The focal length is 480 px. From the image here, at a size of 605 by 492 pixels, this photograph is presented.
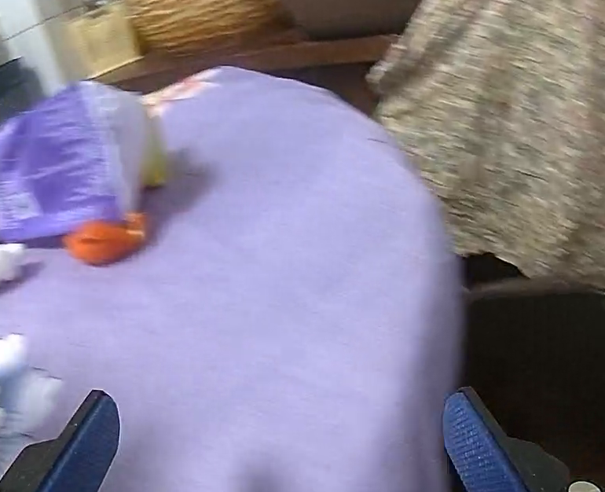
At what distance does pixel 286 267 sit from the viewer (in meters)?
0.24

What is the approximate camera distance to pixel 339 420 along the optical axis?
17.1 centimetres

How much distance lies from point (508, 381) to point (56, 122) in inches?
19.41

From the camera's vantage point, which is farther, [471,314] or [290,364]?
[471,314]

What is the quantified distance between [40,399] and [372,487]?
16.5 cm

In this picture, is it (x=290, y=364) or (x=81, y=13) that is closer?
(x=290, y=364)

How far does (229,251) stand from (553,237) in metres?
0.62

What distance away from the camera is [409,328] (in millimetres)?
201

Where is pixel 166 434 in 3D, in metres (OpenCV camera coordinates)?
(-0.054, 0.075, 0.179)

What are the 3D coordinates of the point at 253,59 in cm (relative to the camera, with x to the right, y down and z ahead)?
(-7.8, -30.7, 75.1)

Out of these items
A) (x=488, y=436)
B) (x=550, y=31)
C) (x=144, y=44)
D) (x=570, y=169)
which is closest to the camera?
(x=488, y=436)

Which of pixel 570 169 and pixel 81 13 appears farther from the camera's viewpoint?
pixel 81 13

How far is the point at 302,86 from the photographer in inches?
18.16

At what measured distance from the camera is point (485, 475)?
0.09m

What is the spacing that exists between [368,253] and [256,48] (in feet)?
2.06

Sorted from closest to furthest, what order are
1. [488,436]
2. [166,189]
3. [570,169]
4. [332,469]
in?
[488,436], [332,469], [166,189], [570,169]

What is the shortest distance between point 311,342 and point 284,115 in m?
0.24

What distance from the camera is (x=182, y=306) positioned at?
24.1 cm

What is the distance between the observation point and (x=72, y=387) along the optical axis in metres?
0.21

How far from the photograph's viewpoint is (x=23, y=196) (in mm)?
309

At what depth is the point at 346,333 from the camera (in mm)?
204

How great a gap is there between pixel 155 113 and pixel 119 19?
0.69 metres

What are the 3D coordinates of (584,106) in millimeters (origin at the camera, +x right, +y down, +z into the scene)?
(403, -202, 588)
